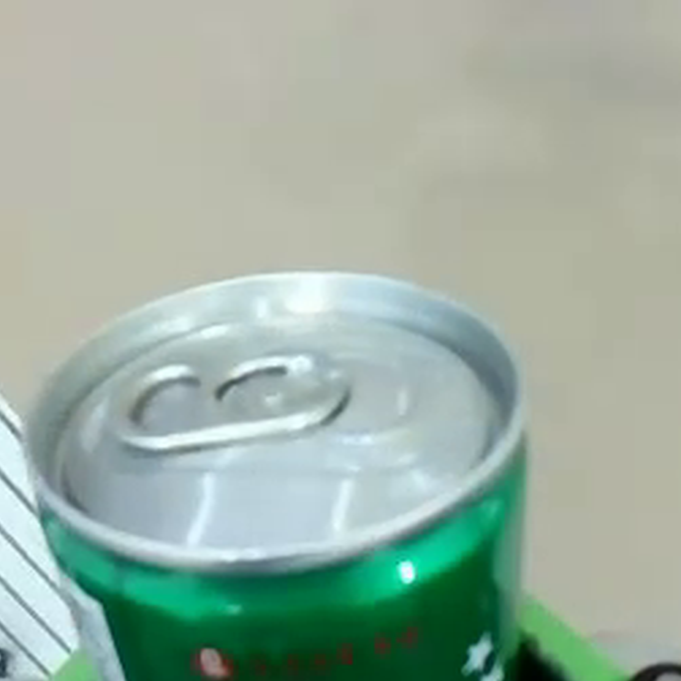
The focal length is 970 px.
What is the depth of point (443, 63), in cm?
33.4
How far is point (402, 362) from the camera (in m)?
0.108
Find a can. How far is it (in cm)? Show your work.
Pixel: (280, 457)
Opposite edges: (66, 591), (516, 591)
Apparent size = 516 - 66 = 450 px
Actual size ~ 4.8 cm
Distance from the camera = focal length * actual size / apparent size = 970 * 4.8 / 450 = 10.3 cm
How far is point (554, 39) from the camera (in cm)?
32.6
